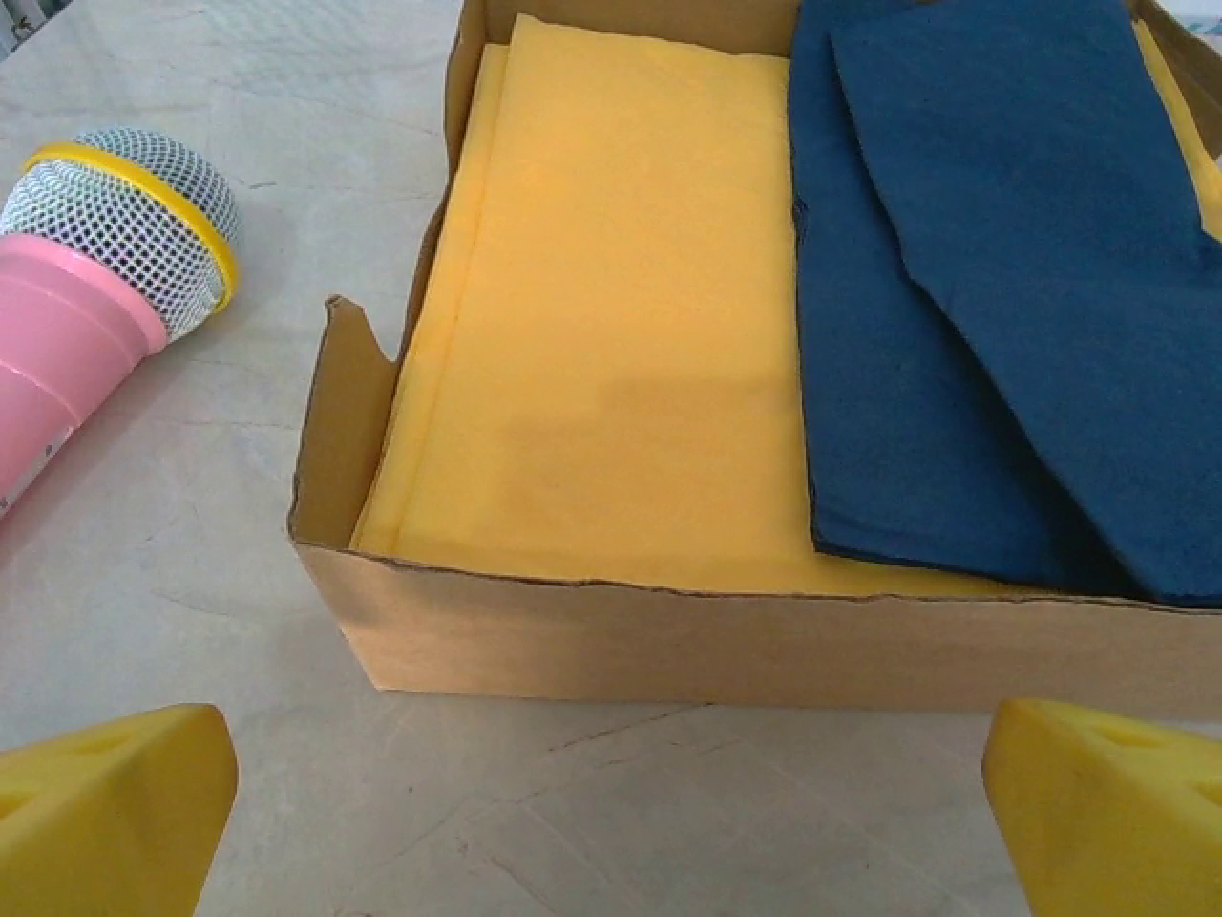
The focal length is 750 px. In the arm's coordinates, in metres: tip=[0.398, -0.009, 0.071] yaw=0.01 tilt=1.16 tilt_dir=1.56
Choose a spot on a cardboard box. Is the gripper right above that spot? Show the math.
Cardboard box: pixel (447, 631)
Going straight down, the gripper lands at: (593, 849)
Gap right in the picture ≈ -0.024 m
Gap up in the picture ≈ 0.023 m
Picture right, in the arm's axes = (cos(yaw), sin(yaw)) = (cos(0.01), sin(0.01)) = (1.000, 0.010)
Picture up, in the arm's axes = (-sin(yaw), cos(yaw)) = (-0.010, 1.000)
Move = gap right * picture right + gap up * picture up = -0.024 * (1.000, 0.010) + 0.023 * (-0.010, 1.000) = (-0.024, 0.023) m
New position = tip + move = (0.398, -0.009) + (-0.024, 0.023) = (0.374, 0.014) m
Distance to move = sqrt((-0.024)^2 + 0.023^2) = 0.033 m
Lined up (within 0.02 m)? 0.033 >= 0.02, so no
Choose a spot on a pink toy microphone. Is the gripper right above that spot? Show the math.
Pink toy microphone: pixel (121, 218)
Going straight down, the gripper lands at: (593, 849)
Gap right in the picture ≈ -0.110 m
Gap up in the picture ≈ 0.121 m
Picture right, in the arm's axes = (cos(yaw), sin(yaw)) = (cos(0.01), sin(0.01)) = (1.000, 0.010)
Picture up, in the arm's axes = (-sin(yaw), cos(yaw)) = (-0.010, 1.000)
Move = gap right * picture right + gap up * picture up = -0.110 * (1.000, 0.010) + 0.121 * (-0.010, 1.000) = (-0.111, 0.120) m
New position = tip + move = (0.398, -0.009) + (-0.111, 0.120) = (0.287, 0.111) m
Distance to move = sqrt((-0.111)^2 + 0.120^2) = 0.163 m
Lined up (within 0.02 m)? 0.163 >= 0.02, so no
